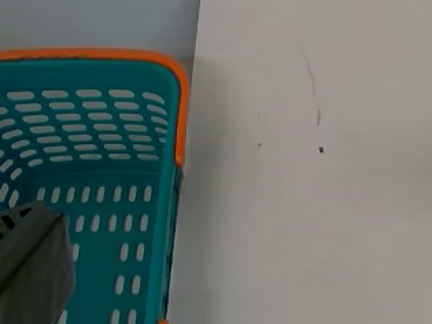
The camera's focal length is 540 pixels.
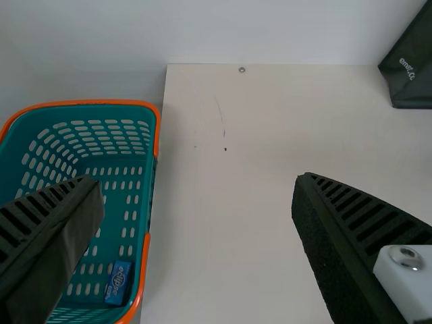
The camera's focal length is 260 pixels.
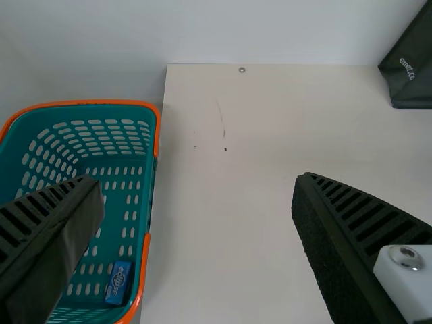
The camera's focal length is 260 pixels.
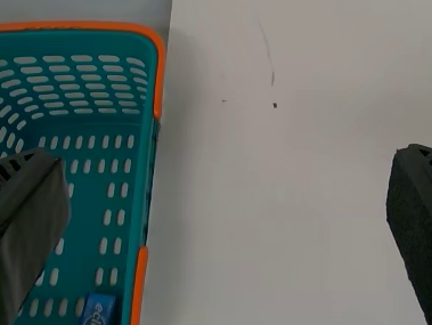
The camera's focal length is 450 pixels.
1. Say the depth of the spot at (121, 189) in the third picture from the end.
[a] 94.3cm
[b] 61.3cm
[b]
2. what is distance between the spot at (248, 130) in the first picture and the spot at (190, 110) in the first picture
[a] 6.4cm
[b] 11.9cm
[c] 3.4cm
[a]
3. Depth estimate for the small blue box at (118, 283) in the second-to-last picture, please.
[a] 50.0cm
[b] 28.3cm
[a]
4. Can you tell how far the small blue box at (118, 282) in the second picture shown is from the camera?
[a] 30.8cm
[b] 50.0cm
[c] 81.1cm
[b]
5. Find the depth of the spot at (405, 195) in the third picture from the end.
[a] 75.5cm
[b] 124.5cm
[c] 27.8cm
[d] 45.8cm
[d]
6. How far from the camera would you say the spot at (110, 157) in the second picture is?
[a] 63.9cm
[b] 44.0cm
[a]
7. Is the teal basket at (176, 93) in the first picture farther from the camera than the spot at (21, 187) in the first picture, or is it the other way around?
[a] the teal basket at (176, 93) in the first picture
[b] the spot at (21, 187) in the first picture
[b]
